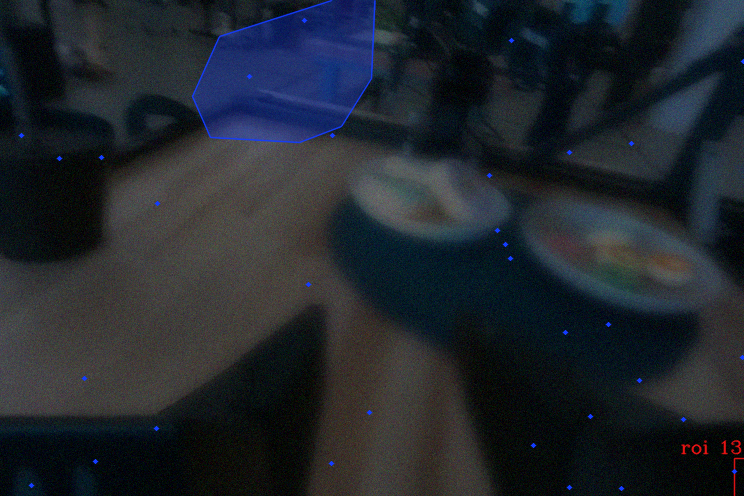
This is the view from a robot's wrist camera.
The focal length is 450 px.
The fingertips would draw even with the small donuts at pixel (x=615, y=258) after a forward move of 346 mm.
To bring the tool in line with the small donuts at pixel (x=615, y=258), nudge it right.
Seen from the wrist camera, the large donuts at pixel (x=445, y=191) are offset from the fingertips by 89 mm right.
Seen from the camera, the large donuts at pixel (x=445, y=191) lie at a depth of 516 mm.
